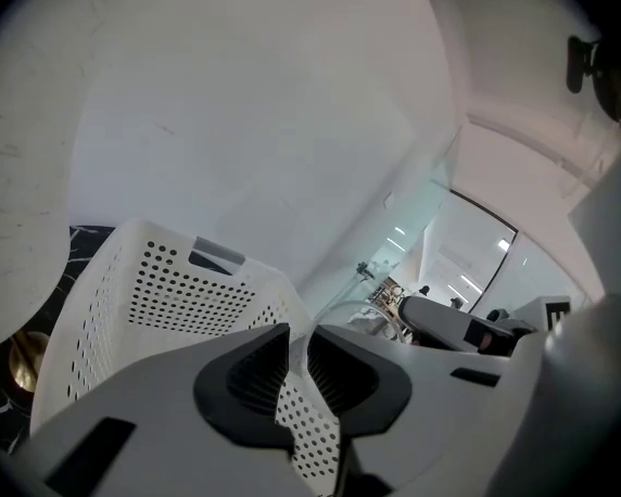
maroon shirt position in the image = no maroon shirt visible
